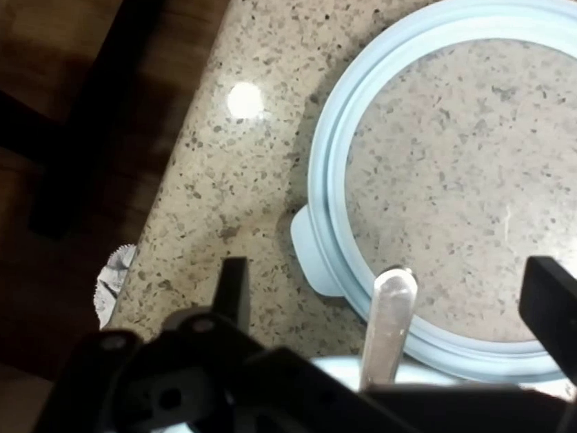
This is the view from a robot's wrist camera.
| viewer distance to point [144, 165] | 1.181 metres |
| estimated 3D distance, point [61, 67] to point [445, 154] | 1.242 metres |
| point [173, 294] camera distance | 0.257 metres |
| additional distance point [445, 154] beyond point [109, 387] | 0.162 metres |
